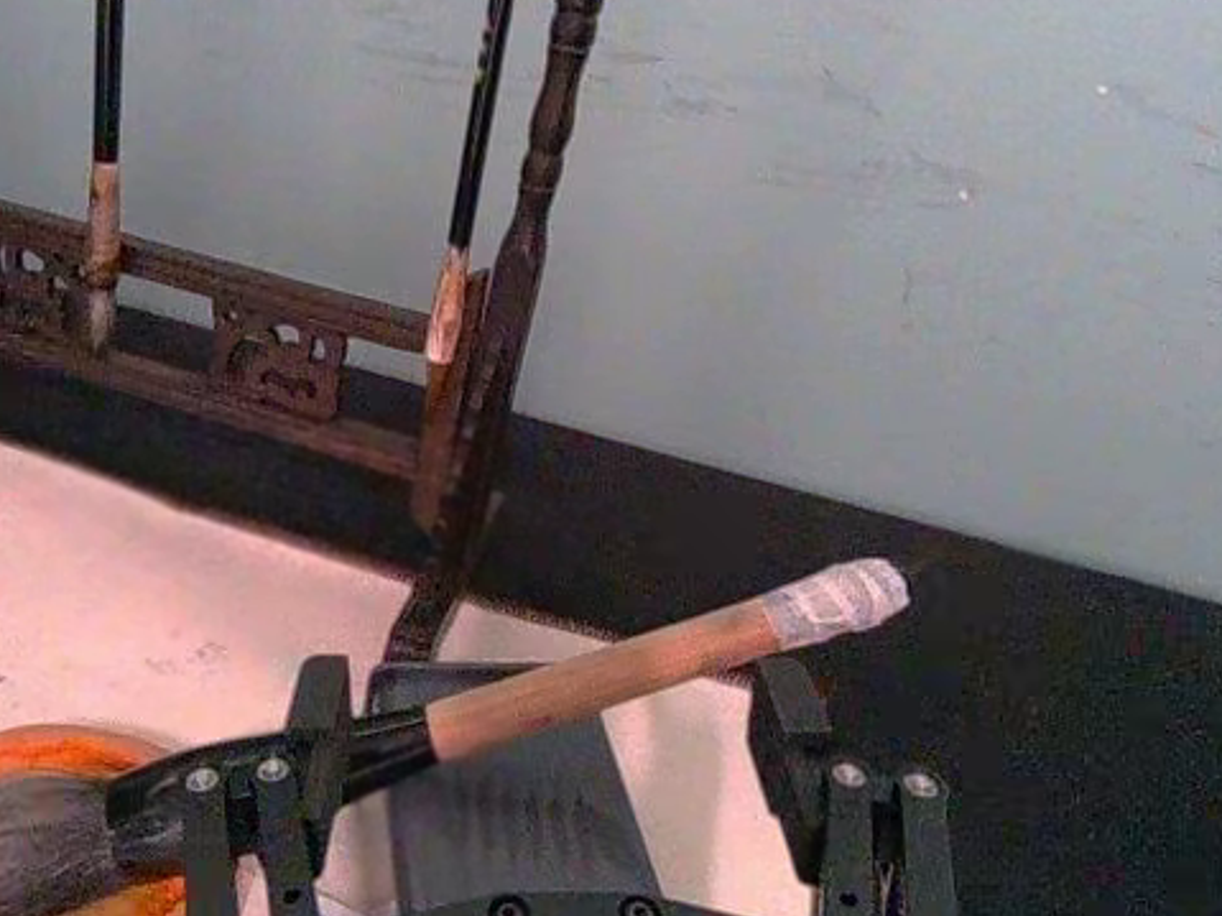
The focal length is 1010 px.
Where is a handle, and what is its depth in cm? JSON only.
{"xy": [850, 598], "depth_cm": 23.0}
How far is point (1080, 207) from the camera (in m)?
0.416
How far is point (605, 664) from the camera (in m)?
0.231
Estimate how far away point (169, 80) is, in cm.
49.7
